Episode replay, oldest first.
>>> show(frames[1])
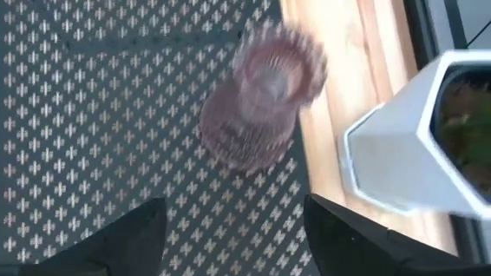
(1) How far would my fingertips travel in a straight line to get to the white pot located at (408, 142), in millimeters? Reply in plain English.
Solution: I'd put it at 190 millimeters.
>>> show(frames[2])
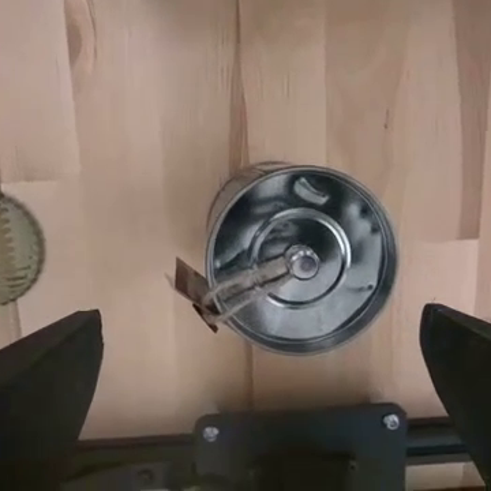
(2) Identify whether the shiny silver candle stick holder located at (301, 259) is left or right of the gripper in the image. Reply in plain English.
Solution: That's right.
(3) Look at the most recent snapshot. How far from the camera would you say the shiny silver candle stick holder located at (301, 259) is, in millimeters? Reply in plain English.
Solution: The camera is 168 millimeters from the shiny silver candle stick holder located at (301, 259).
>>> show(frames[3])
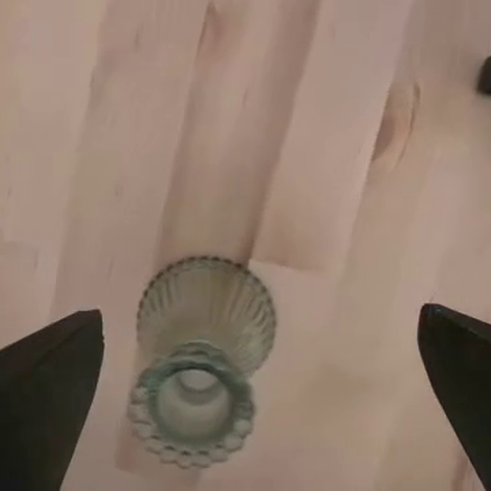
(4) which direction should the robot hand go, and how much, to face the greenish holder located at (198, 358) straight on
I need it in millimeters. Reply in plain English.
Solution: Needs 18 millimeters left and 24 millimeters down to point at the greenish holder located at (198, 358).
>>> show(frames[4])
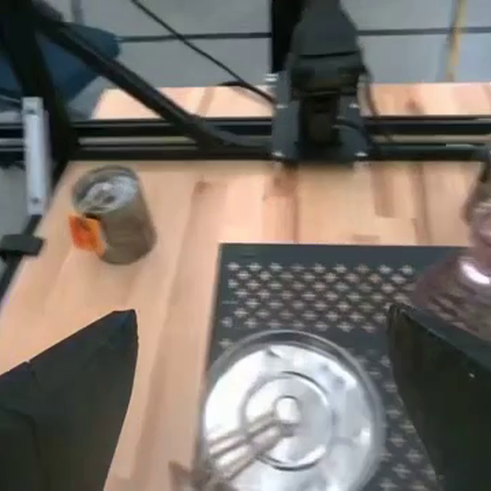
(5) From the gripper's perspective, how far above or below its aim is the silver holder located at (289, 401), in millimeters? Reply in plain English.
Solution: Move 73 millimeters down.
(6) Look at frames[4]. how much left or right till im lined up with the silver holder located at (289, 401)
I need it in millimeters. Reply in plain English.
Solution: Something like 18 millimeters right.
